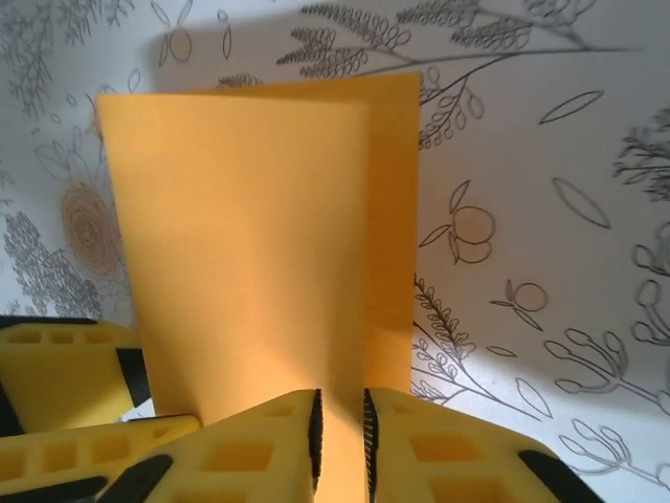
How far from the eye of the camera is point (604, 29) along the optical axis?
0.072m

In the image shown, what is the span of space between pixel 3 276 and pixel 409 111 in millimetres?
260

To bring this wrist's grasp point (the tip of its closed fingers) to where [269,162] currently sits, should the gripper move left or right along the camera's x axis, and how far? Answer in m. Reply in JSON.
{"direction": "left", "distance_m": 0.017}

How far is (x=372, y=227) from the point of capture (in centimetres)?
10.3

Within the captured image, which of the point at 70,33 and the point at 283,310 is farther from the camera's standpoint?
the point at 70,33

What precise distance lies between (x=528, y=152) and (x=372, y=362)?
0.066 m

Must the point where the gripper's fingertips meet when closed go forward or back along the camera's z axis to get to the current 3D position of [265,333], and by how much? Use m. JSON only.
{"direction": "forward", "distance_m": 0.019}

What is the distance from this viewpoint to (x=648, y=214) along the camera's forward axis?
0.076 metres

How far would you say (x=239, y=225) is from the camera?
0.105 m

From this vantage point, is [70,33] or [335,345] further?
[70,33]

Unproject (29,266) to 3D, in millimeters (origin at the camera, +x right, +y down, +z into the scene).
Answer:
(-164, 8, 215)

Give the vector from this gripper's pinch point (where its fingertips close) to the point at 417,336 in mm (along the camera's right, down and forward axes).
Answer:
(20, -13, 16)

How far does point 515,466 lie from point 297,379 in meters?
0.065

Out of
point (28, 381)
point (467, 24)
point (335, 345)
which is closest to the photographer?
point (467, 24)

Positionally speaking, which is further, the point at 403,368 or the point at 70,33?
the point at 70,33

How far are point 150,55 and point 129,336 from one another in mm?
107

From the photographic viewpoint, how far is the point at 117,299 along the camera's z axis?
17.9cm

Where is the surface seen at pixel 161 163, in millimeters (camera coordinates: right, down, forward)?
(-47, -23, 108)

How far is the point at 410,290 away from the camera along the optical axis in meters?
0.106

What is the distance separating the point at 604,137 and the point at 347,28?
6.0cm

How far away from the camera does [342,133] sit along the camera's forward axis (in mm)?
86

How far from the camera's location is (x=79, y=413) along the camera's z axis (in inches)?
6.14

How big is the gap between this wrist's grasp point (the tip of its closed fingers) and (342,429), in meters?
0.020

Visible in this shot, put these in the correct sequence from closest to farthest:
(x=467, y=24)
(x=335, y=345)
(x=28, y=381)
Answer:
(x=467, y=24) → (x=335, y=345) → (x=28, y=381)

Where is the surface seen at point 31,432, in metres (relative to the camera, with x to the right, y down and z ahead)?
(-0.113, 0.067, 0.149)

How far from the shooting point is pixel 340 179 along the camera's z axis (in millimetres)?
89

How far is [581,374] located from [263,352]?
7.9 centimetres
